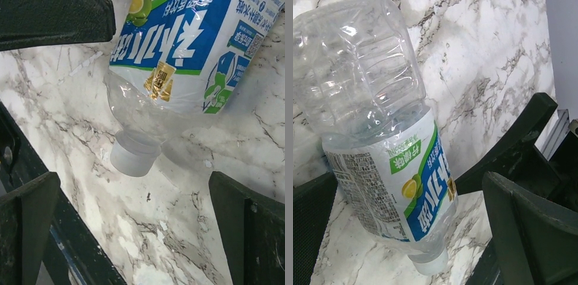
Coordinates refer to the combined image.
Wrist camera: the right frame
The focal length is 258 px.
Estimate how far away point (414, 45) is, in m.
0.24
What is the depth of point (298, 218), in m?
0.10
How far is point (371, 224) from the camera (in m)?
0.17
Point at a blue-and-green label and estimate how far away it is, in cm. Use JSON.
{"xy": [387, 148], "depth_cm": 13.8}
